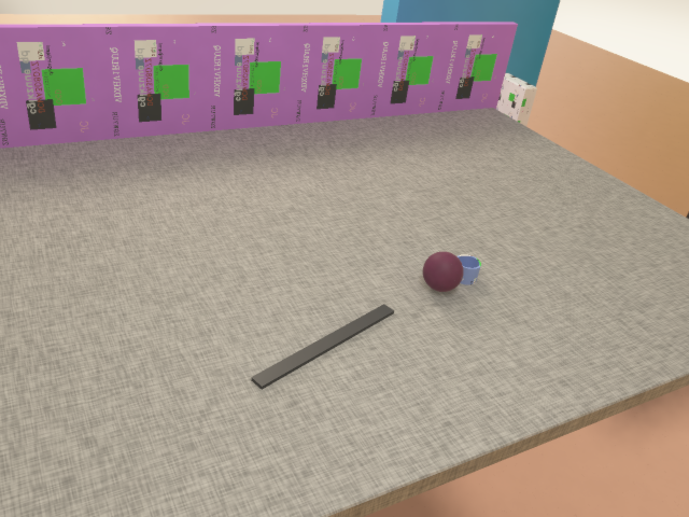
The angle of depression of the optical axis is 33°.
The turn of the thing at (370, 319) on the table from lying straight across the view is 45°.
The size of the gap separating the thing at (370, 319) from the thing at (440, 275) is 8.0cm.
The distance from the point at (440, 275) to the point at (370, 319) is 13.2cm.
